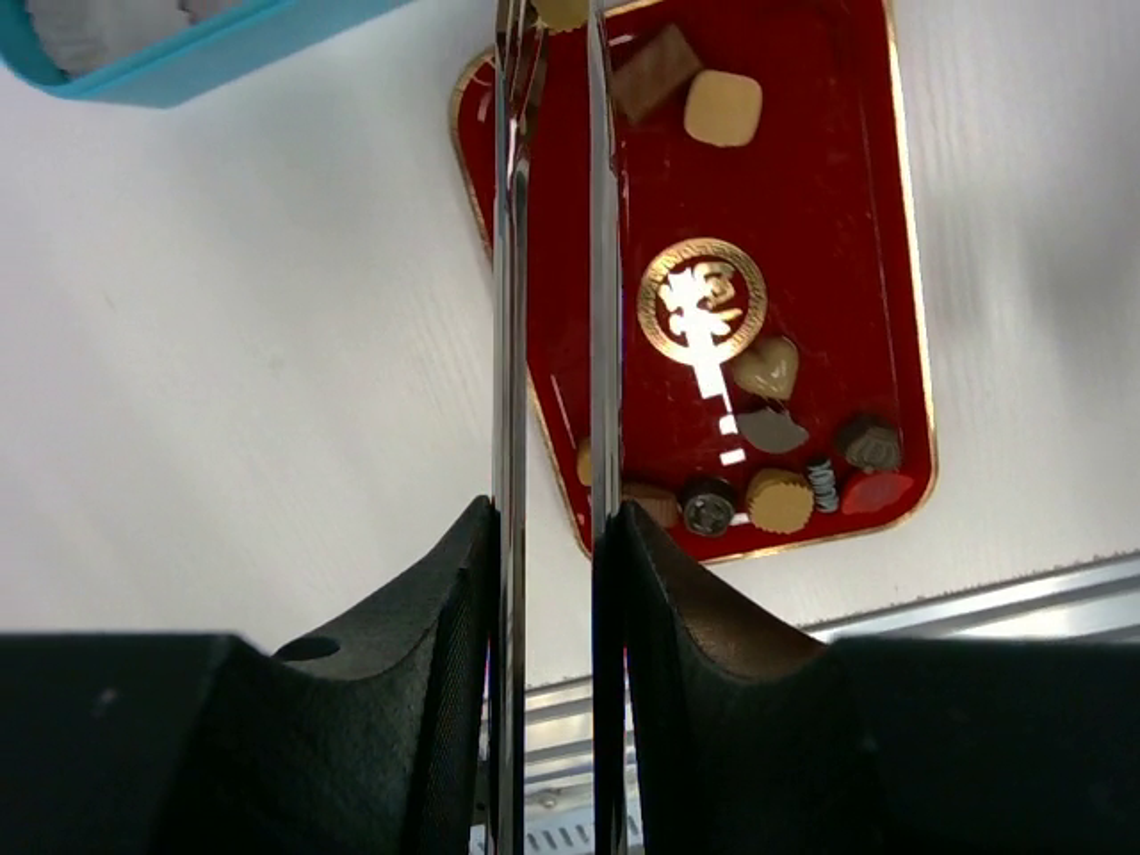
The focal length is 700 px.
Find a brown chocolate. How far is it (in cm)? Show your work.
Location: (667, 63)
Edge pixels: (618, 105), (688, 44)
Size in the image = sqrt((688 - 618)^2 + (105 - 44)^2) = 93 px
Actual size: about 3.3 cm
Distance from the camera = focal length * actual size / size in the image = 700 * 3.3 / 93 = 24.8 cm
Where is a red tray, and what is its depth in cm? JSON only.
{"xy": [813, 196], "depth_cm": 28.8}
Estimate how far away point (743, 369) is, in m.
0.309
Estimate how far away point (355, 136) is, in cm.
29.7
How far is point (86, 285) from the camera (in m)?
0.332
